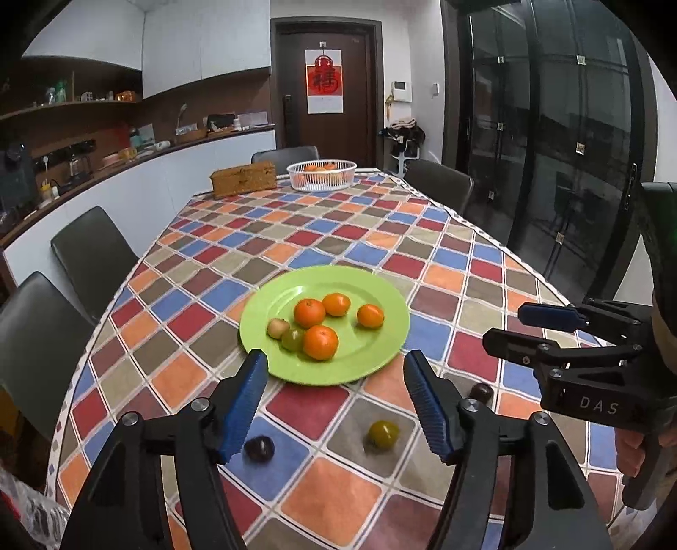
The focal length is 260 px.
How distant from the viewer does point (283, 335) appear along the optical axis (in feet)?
0.964

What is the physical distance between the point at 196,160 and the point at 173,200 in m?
0.366

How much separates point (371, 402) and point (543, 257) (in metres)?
1.461

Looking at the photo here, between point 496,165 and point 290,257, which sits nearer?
point 290,257

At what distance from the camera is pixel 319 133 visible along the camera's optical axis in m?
2.092

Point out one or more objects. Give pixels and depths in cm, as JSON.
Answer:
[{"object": "green plate", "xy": [372, 356], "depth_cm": 27.8}, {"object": "green fruit", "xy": [292, 339], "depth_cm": 28.9}, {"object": "wicker box", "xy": [243, 178], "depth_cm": 87.0}, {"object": "dark plum", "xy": [259, 449], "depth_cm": 18.9}, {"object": "yellow-green fruit", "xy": [383, 434], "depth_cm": 19.9}]

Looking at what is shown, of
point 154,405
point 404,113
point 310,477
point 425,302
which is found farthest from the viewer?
point 404,113

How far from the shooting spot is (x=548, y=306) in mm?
147

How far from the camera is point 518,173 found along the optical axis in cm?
117.4

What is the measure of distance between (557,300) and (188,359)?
2.005 ft

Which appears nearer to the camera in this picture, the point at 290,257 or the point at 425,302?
the point at 425,302

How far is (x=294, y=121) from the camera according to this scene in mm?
1977

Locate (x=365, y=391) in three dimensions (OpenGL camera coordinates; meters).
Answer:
(0.031, -0.110, -0.258)

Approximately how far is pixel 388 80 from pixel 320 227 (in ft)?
6.900

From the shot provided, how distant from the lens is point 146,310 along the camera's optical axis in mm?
373

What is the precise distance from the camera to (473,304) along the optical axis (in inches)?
14.21

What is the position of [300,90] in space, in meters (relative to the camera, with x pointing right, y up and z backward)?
(-0.314, 1.750, -1.810)

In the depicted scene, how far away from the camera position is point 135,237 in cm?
110.7
